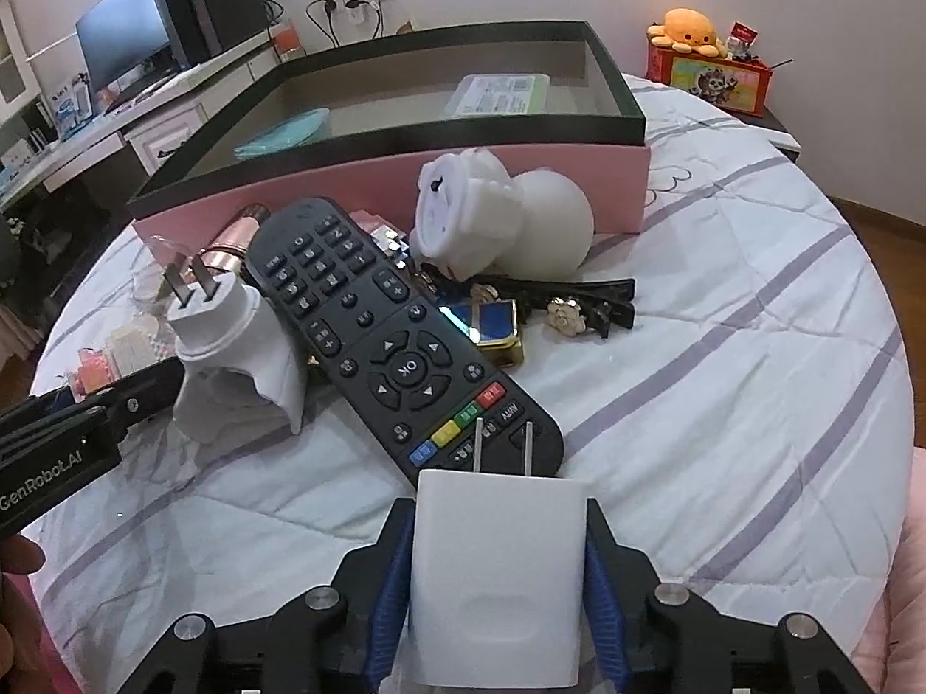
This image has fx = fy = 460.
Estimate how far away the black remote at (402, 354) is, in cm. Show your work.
Actual span ≈ 4.1 cm
Opposite edges: (352, 405), (442, 315)
Span in pixels = √((442 − 352)² + (405 − 315)²) = 127 px
Depth = focal length × actual span ÷ span in pixels = 460 × 4.1 ÷ 127 = 14.9 cm
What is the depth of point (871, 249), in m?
1.179
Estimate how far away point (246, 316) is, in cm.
13.6
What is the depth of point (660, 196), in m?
0.210
